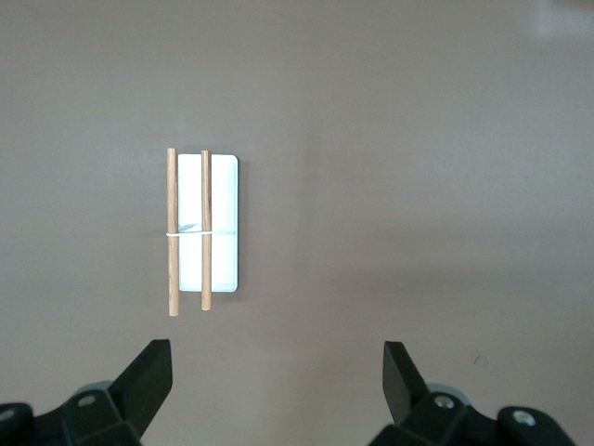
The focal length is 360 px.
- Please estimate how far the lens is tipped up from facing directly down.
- 5 deg
